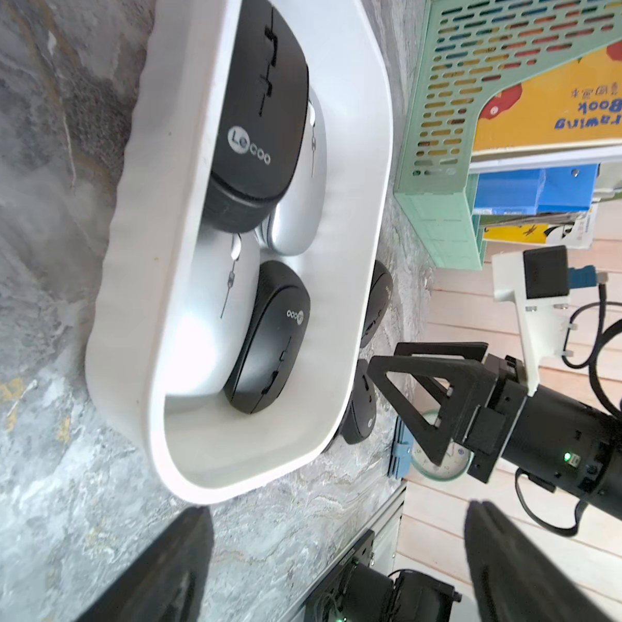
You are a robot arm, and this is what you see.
In the gripper's forward direction, the gap from the tips to the black mouse at (280, 316) measures 133 millimetres.
Distance from the fingertips to the mice at (286, 231): 171 millimetres.
The lateral offset of the black mouse at (280, 316) from the gripper fingertips is 36 millimetres left.
